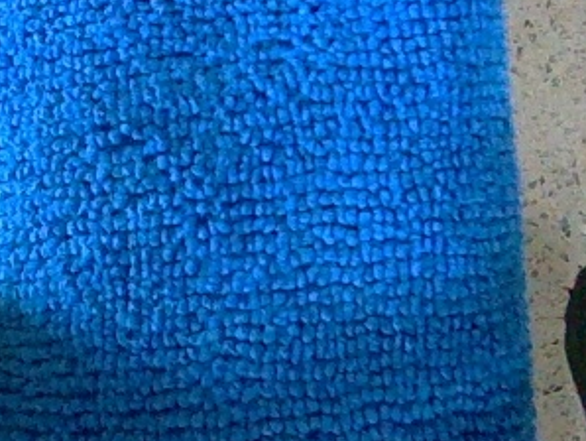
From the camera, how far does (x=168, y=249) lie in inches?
3.54

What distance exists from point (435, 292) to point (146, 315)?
0.03 metres

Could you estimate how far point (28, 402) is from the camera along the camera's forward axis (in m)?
0.09

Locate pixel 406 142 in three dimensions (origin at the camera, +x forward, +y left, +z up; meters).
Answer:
(0.093, -0.013, 0.009)

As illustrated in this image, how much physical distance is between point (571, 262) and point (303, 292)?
0.569 feet

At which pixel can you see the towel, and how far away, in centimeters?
(156, 42), 9.1 centimeters

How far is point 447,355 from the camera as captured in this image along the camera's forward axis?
9.3 centimetres

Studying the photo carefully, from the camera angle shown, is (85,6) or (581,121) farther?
(581,121)

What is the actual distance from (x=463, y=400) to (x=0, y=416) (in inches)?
2.08

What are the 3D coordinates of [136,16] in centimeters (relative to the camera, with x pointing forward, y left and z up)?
(9.2, 1.9, 2.5)

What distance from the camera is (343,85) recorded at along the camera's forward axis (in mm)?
93

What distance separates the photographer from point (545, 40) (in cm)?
25.2

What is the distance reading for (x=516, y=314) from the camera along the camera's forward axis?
0.10 m

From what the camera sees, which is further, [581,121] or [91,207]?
[581,121]

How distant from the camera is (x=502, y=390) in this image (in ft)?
0.31

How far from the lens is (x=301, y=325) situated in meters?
0.09
